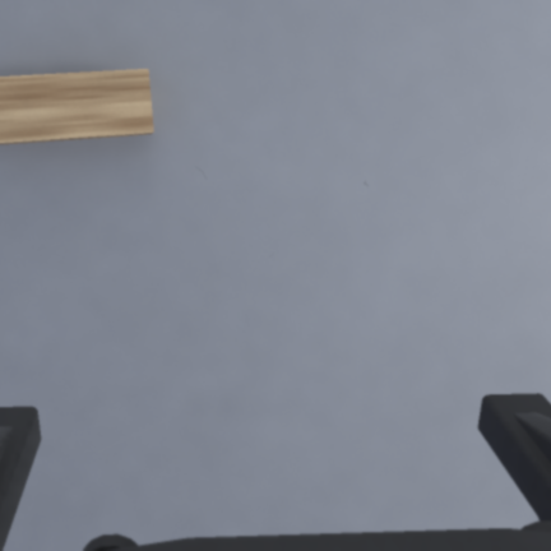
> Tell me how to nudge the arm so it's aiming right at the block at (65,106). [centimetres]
left 5; up 4
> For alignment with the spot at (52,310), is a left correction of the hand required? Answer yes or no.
yes
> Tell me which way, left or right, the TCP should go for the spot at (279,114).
right
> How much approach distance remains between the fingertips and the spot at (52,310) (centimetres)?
10
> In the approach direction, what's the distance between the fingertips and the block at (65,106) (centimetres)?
10
